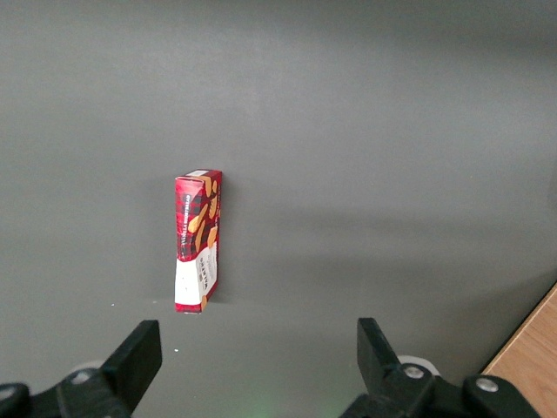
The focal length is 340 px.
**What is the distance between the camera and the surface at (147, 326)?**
Depth: 13.0cm.

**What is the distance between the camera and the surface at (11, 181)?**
Depth: 54.1cm.

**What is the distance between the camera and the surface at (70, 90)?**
Depth: 50.7cm.

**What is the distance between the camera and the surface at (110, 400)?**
Depth: 8.5cm.

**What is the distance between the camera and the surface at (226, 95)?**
Depth: 50.8cm.

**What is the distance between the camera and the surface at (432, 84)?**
Depth: 50.2cm.

